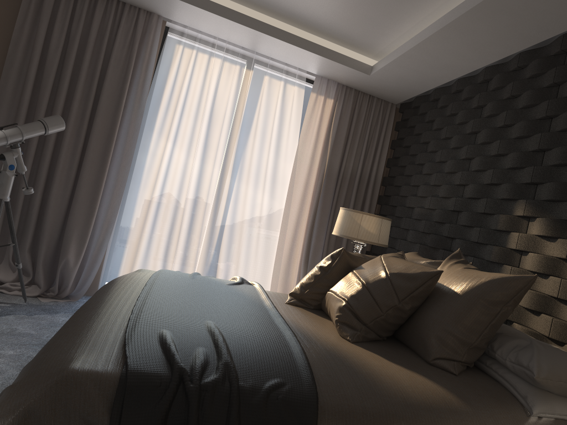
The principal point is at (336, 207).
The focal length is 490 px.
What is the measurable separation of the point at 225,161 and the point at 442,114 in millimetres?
2029

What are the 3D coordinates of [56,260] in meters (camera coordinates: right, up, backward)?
(-2.29, -0.43, -3.97)

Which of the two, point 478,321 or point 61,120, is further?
point 61,120

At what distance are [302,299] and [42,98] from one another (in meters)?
2.78

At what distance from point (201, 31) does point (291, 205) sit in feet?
5.94

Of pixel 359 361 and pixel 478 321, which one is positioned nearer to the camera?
pixel 359 361

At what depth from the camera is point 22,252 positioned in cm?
380

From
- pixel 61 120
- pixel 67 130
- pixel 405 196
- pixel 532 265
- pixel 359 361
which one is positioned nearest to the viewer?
pixel 359 361

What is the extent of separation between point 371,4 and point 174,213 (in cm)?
245

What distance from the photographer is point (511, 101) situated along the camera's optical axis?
327 cm

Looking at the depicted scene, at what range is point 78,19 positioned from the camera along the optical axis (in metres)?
3.94

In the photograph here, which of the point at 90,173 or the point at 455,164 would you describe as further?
the point at 90,173

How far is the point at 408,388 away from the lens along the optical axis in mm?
1718

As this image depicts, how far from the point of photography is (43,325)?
3229 millimetres

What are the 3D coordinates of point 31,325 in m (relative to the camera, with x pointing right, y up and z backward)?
(-1.99, -0.77, -3.17)

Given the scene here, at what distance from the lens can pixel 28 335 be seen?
2984 millimetres

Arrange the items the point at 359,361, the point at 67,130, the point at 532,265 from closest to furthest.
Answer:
1. the point at 359,361
2. the point at 532,265
3. the point at 67,130

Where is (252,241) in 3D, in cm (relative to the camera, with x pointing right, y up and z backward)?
(-82, -33, -472)

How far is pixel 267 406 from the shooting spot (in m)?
1.41

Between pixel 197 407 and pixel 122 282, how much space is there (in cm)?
136

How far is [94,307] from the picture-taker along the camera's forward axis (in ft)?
6.36

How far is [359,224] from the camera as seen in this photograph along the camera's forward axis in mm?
3742

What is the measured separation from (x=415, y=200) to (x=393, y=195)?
1.64 ft
